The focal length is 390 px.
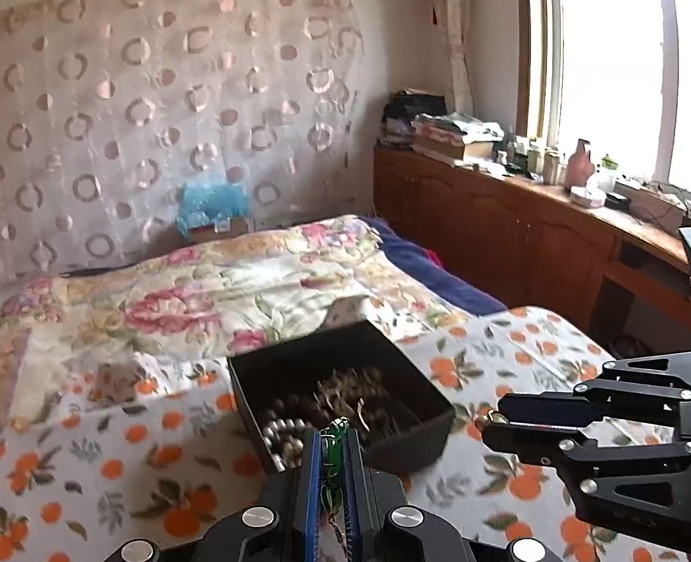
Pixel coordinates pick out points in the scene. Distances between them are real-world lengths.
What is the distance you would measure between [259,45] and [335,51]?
16.60 inches

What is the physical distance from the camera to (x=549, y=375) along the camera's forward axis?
361mm

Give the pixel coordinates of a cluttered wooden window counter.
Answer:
(554, 211)

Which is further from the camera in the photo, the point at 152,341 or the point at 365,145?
the point at 365,145

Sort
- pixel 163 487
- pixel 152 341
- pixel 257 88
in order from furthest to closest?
pixel 257 88 → pixel 152 341 → pixel 163 487

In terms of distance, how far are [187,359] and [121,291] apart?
1.628 ft

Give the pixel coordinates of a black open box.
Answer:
[412, 420]

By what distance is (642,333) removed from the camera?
133.8 cm

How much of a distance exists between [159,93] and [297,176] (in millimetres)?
879

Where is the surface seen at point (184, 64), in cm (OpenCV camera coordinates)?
(-76.1, -110.3, 160.4)

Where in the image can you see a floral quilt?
(205, 293)

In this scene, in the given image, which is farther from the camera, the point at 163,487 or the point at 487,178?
the point at 487,178

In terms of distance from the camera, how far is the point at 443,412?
25.6 cm

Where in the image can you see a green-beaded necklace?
(334, 458)

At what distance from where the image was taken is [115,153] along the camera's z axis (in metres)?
1.61

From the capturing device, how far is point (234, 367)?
0.952ft

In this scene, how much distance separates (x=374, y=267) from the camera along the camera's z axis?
1.25 meters

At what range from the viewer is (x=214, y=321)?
3.131 feet

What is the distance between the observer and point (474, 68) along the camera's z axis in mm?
1907

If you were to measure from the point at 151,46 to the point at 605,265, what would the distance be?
2135 millimetres

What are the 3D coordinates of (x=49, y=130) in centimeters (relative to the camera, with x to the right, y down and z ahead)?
(-138.6, -79.9, 138.3)
